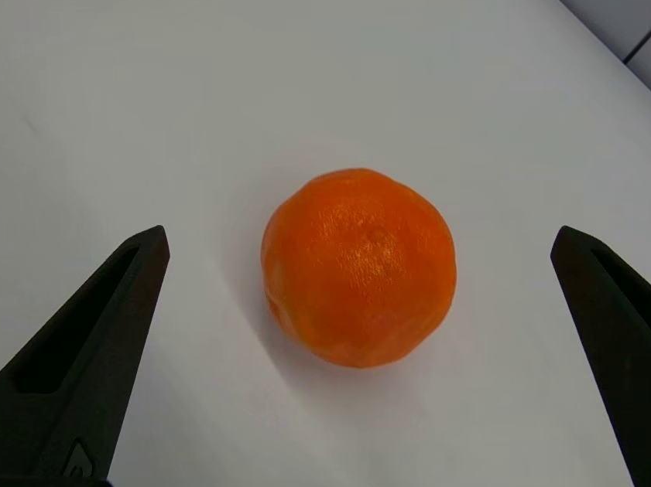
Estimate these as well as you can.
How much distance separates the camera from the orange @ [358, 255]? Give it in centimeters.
17.6 cm.
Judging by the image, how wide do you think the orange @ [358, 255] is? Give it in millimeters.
78 mm.
